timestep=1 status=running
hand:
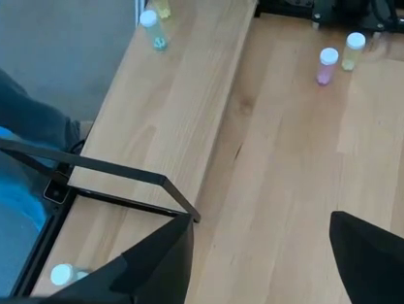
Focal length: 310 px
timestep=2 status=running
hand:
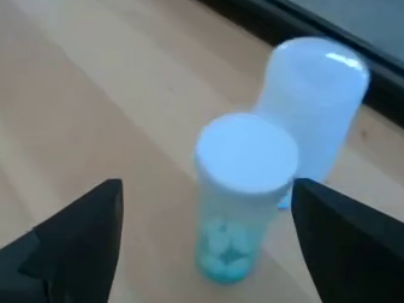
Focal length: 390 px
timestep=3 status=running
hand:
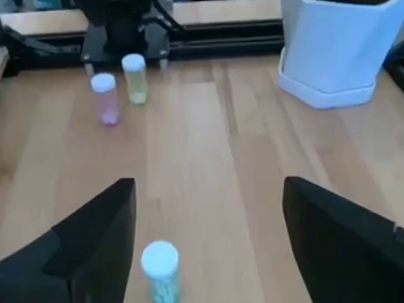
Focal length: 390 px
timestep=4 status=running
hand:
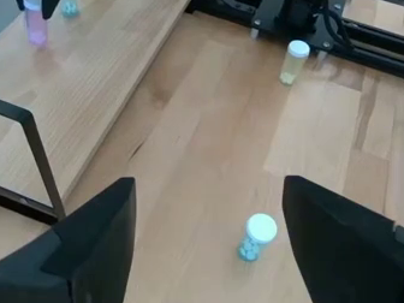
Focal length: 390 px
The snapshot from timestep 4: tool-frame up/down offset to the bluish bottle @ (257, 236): Down 6.2 inches
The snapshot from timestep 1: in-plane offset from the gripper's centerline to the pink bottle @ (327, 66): Right 5.1 inches and up 1.5 inches
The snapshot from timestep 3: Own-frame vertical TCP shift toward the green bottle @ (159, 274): Down
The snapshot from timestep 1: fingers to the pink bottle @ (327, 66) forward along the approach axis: 16.2 inches
